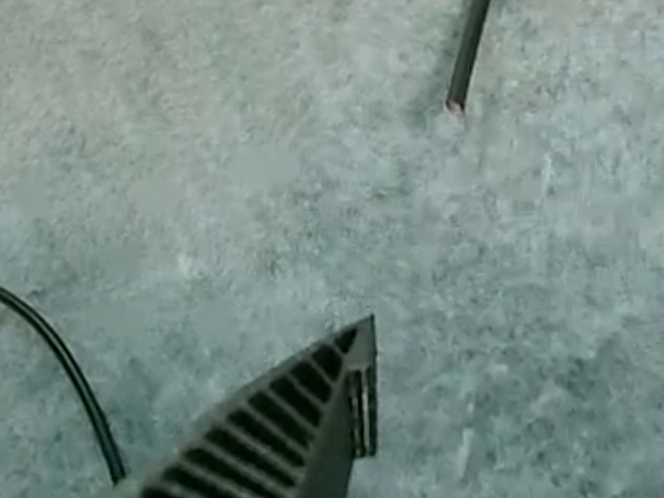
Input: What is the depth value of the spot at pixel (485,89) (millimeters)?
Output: I'd estimate 231 mm.
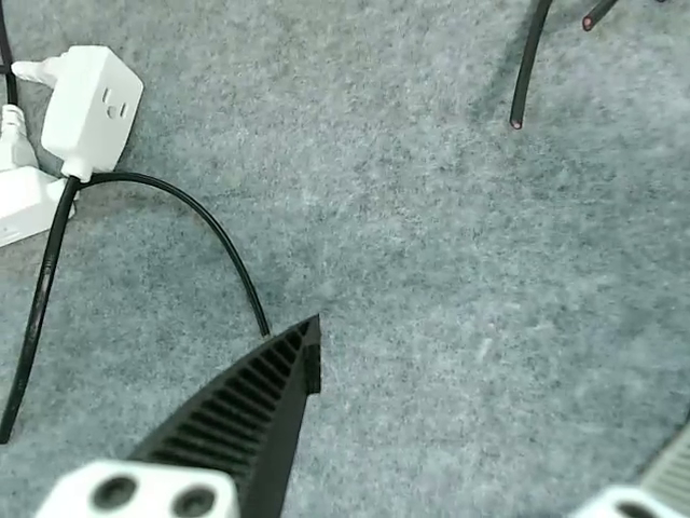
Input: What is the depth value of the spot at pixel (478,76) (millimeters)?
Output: I'd estimate 196 mm.
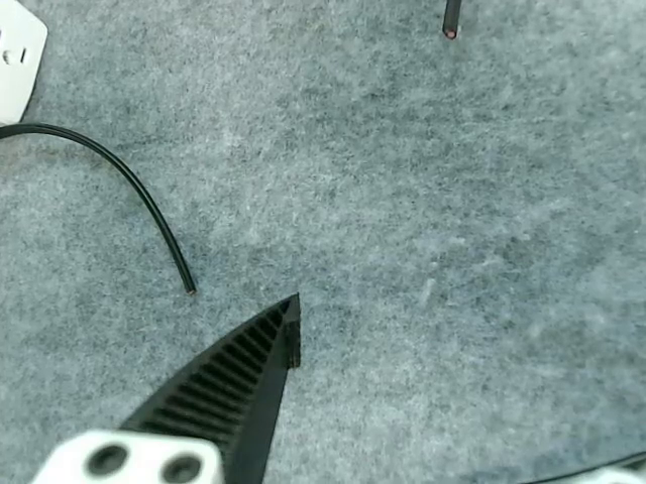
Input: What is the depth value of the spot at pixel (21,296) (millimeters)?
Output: I'd estimate 186 mm.
